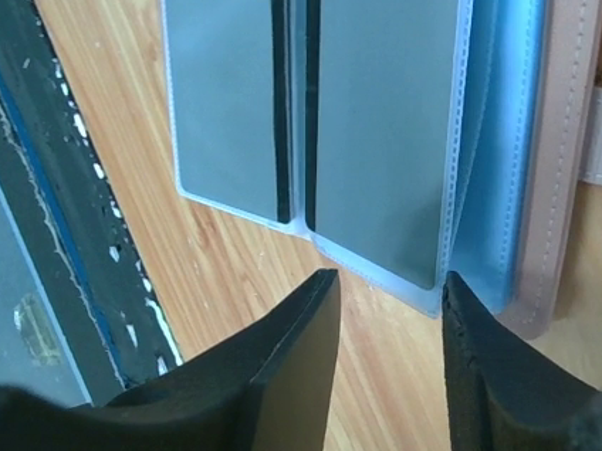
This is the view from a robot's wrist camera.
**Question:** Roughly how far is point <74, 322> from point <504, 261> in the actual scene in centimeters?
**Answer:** It comes to 29.6 centimeters.

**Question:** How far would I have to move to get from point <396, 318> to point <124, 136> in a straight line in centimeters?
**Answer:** Somewhere around 15.3 centimeters.

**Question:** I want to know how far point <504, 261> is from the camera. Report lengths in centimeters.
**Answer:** 14.4 centimeters, roughly.

